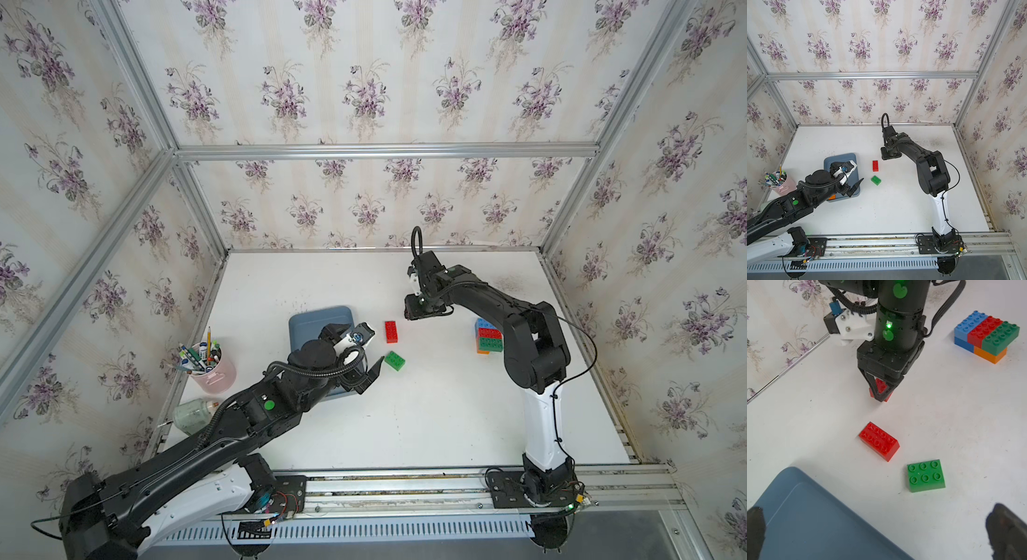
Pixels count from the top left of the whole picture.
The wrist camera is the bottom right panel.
width of the green brick @ (926, 475) in scene - 4.9 cm
larger camera distance the loose red oblong brick @ (878, 441) or the green brick @ (926, 475) - the loose red oblong brick
3D distance between the green brick @ (926, 475) and the loose red oblong brick @ (878, 441) - 9.0 cm
